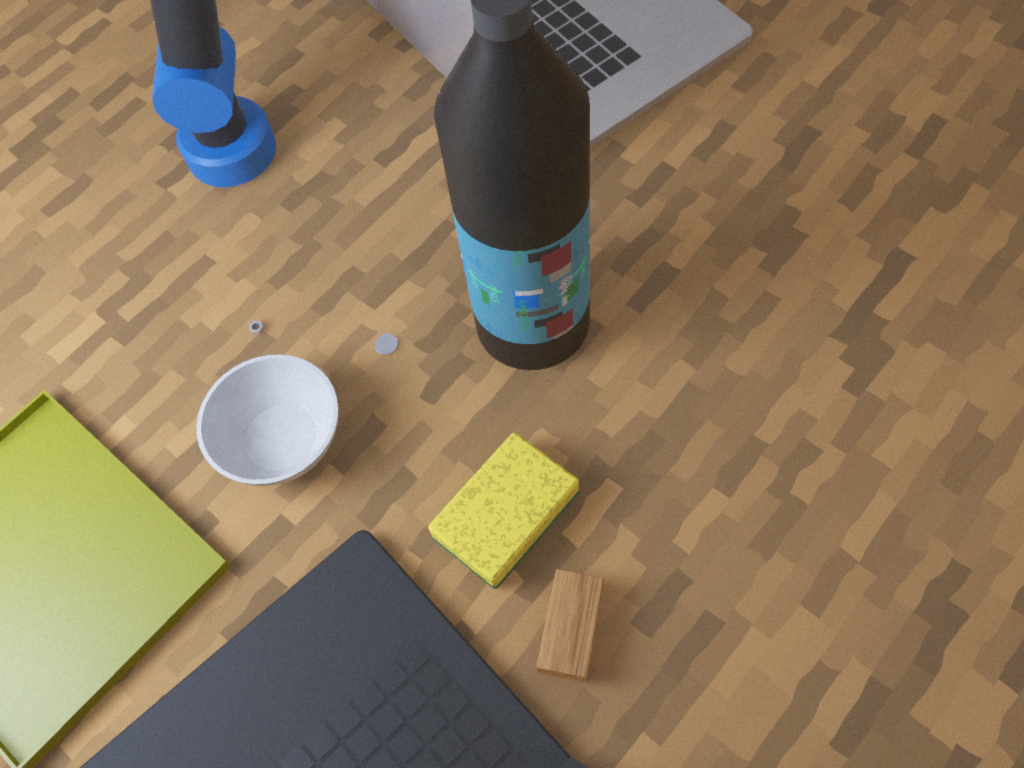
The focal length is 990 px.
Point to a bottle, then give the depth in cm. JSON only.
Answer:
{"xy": [519, 186], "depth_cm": 55.1}

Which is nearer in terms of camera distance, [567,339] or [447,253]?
[567,339]

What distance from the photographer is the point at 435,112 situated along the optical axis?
1.826 ft

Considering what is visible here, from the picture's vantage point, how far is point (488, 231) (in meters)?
0.594

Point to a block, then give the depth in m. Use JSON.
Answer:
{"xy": [570, 626], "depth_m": 0.636}

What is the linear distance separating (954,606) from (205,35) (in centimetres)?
65.2

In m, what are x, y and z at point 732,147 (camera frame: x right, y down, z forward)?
(0.184, -0.197, 0.827)

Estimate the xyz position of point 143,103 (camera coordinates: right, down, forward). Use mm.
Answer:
(-333, -253, 896)

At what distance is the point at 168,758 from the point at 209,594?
0.108 m

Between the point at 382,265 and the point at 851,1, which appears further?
the point at 851,1

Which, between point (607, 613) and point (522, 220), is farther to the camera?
point (607, 613)

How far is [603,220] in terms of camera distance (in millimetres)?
802

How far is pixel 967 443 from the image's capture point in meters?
0.693

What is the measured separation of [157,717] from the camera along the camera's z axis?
634 mm

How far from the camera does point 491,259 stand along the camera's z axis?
0.621 metres

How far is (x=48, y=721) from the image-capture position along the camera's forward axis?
2.119 ft

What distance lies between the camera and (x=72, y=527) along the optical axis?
707 millimetres

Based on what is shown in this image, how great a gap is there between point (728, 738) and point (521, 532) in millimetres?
182

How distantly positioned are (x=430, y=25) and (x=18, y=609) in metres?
0.532
